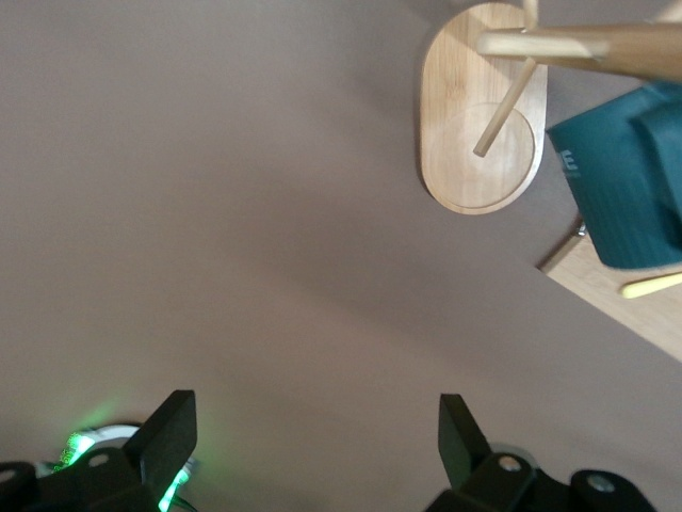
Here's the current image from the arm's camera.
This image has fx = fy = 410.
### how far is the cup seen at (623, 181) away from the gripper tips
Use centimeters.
Approximately 19.8 cm.

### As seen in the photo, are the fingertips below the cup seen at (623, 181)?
Yes.

